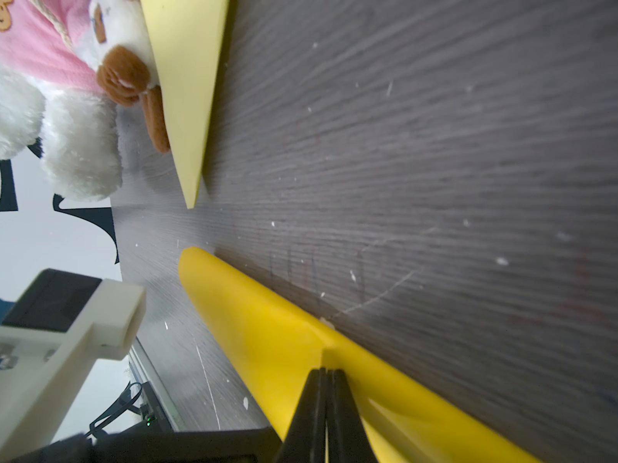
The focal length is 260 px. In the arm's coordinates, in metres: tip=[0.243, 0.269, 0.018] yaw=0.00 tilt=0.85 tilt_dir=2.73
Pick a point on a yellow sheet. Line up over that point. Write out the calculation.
Yellow sheet: pixel (274, 341)
Spot straight below the gripper: (348, 370)
Offset right in the image ≈ -0.036 m
Offset up in the image ≈ 0.000 m
Image right, in the arm's axes = (cos(yaw), sin(yaw)) = (cos(0.00), sin(0.00)) = (1.000, 0.000)
Image up, in the arm's axes = (-sin(yaw), cos(yaw)) = (0.000, 1.000)
Move = offset right × image right + offset up × image up = -0.036 × (1.000, 0.000) + 0.000 × (0.000, 1.000) = (-0.036, 0.000) m
Goal = tip + move = (0.243, 0.269) + (-0.036, 0.000) = (0.207, 0.269) m
Length of the move = √((-0.036)² + 0.000²) = 0.036 m
Lined up to begin with (within 0.02 m)? 0.036 ≥ 0.02, so no
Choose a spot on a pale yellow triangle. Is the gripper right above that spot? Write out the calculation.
Pale yellow triangle: pixel (184, 24)
Spot straight below the gripper: (348, 370)
Offset right in the image ≈ -0.100 m
Offset up in the image ≈ 0.145 m
Image right, in the arm's axes = (cos(yaw), sin(yaw)) = (cos(0.00), sin(0.00)) = (1.000, 0.000)
Image up, in the arm's axes = (-sin(yaw), cos(yaw)) = (0.000, 1.000)
Move = offset right × image right + offset up × image up = -0.100 × (1.000, 0.000) + 0.145 × (0.000, 1.000) = (-0.100, 0.145) m
Goal = tip + move = (0.243, 0.269) + (-0.100, 0.145) = (0.143, 0.414) m
Length of the move = √((-0.100)² + 0.145²) = 0.176 m
Lined up (within 0.02 m)? 0.176 ≥ 0.02, so no
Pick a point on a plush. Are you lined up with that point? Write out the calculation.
Plush: pixel (70, 63)
Spot straight below the gripper: (348, 370)
Offset right in the image ≈ -0.320 m
Offset up in the image ≈ 0.181 m
Image right, in the arm's axes = (cos(yaw), sin(yaw)) = (cos(0.00), sin(0.00)) = (1.000, 0.000)
Image up, in the arm's axes = (-sin(yaw), cos(yaw)) = (0.000, 1.000)
Move = offset right × image right + offset up × image up = -0.320 × (1.000, 0.000) + 0.181 × (0.000, 1.000) = (-0.320, 0.181) m
Goal = tip + move = (0.243, 0.269) + (-0.320, 0.181) = (-0.077, 0.450) m
Length of the move = √((-0.320)² + 0.181²) = 0.368 m
Lined up (within 0.02 m)? 0.368 ≥ 0.02, so no
